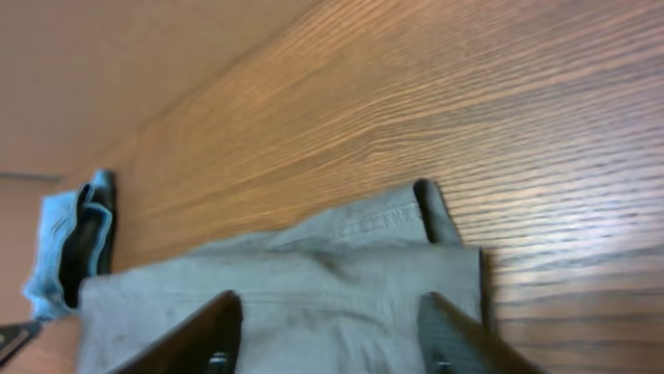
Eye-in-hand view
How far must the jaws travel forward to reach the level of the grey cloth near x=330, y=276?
About 11.7 cm.
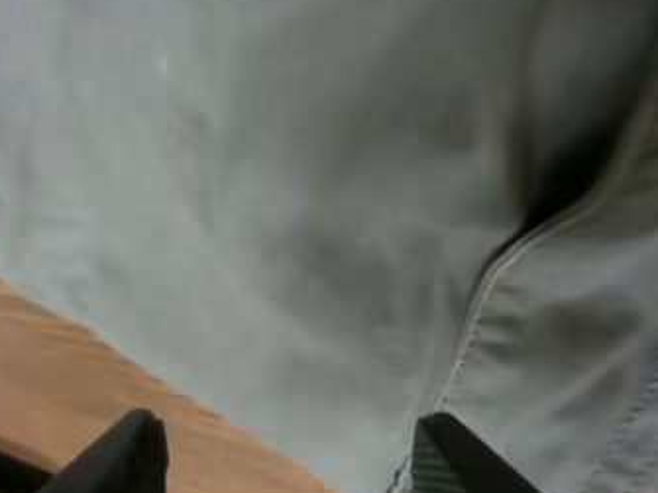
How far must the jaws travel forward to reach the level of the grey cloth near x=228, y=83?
About 7.7 cm.
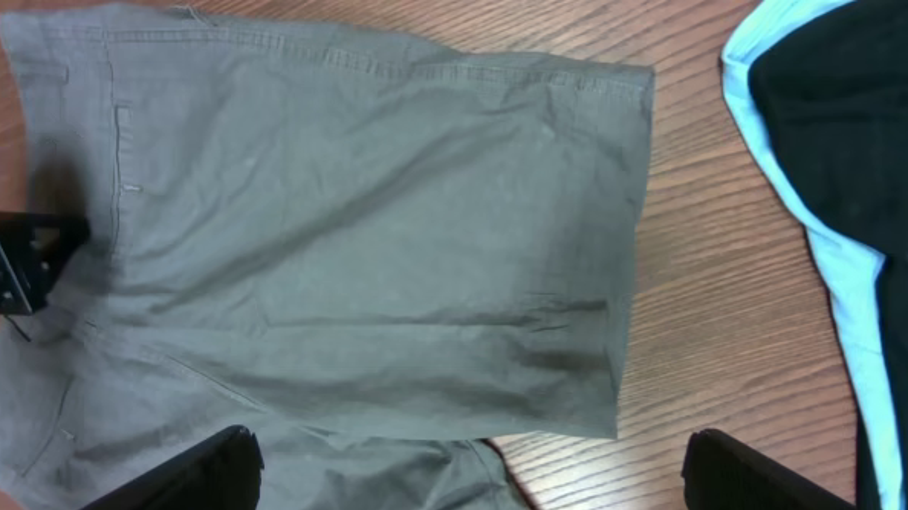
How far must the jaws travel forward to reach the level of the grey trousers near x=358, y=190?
About 30.6 cm.
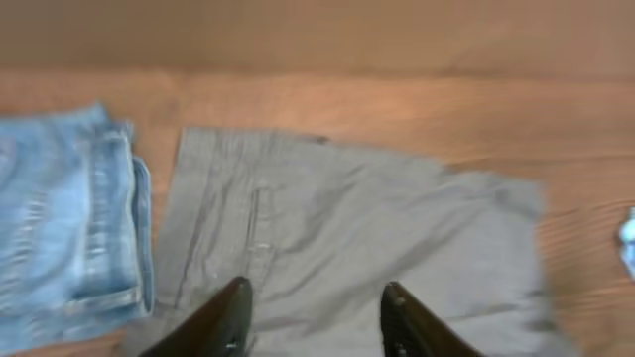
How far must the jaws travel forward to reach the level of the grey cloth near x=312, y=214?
About 27.5 cm.
